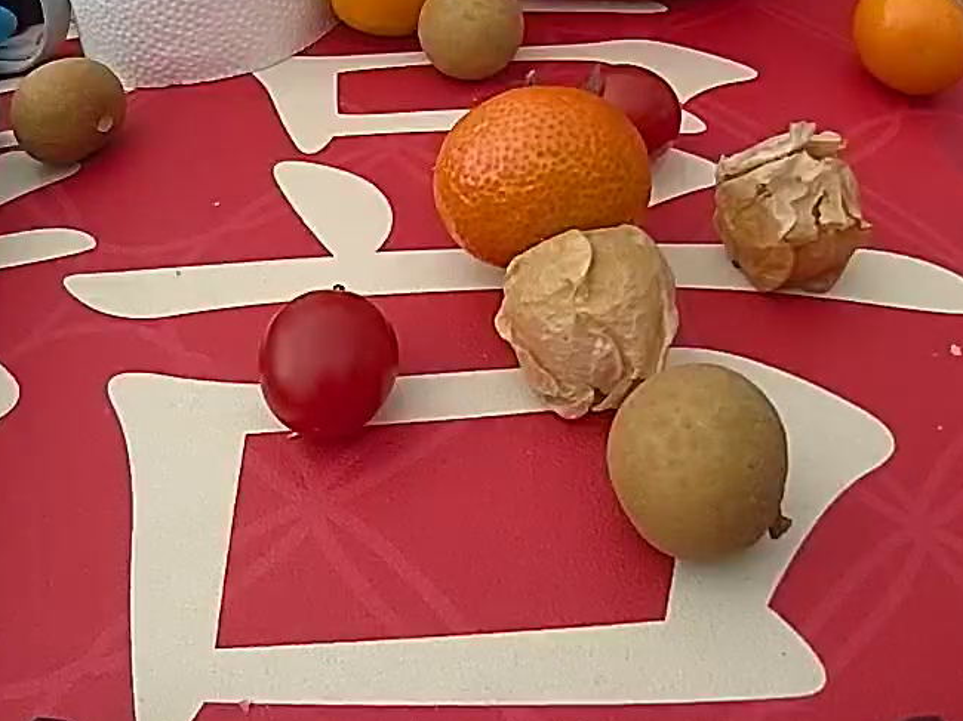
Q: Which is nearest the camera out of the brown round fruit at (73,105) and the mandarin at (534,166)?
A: mandarin
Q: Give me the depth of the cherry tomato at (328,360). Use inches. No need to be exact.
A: 5
